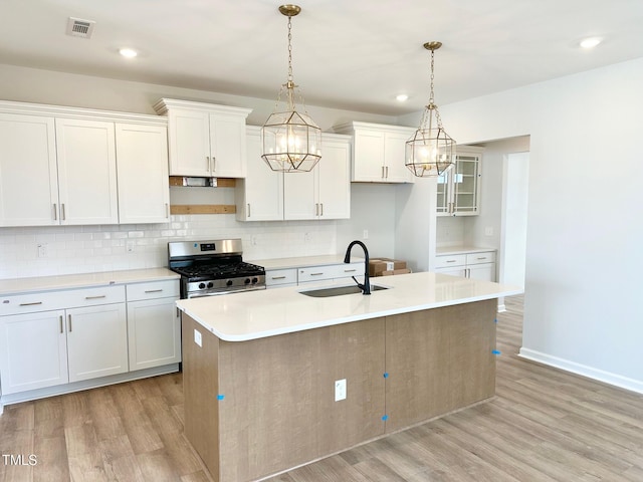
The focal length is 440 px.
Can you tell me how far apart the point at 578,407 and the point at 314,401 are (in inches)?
84.1

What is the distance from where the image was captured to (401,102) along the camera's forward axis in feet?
16.6

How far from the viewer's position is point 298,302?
276cm

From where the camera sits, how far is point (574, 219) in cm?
400

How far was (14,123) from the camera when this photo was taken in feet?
11.2

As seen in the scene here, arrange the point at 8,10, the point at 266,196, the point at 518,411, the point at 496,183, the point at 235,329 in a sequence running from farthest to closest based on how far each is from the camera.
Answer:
the point at 496,183
the point at 266,196
the point at 518,411
the point at 8,10
the point at 235,329

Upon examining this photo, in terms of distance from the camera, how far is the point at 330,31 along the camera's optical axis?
2.96 metres

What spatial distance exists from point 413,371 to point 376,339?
0.42 m

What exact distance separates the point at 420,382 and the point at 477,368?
581 millimetres

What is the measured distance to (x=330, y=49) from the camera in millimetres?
3307

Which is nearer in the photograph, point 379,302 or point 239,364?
point 239,364

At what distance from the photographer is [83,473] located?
2.50 m

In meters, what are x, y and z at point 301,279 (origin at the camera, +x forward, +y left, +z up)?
(4.58, 0.20, -0.40)

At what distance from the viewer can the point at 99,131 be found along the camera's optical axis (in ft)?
12.3

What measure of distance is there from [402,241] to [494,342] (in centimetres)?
259

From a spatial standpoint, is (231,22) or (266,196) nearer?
(231,22)

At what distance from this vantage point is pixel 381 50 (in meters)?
3.33

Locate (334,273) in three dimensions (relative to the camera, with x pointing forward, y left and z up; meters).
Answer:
(4.76, -0.13, -0.35)

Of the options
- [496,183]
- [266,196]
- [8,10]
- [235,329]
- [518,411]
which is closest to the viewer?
[235,329]

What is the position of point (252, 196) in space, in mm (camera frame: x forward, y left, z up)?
(4535, 703, 457)

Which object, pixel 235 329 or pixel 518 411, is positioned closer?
pixel 235 329

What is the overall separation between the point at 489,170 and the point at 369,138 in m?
2.18

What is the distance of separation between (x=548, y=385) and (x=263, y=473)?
2588 mm
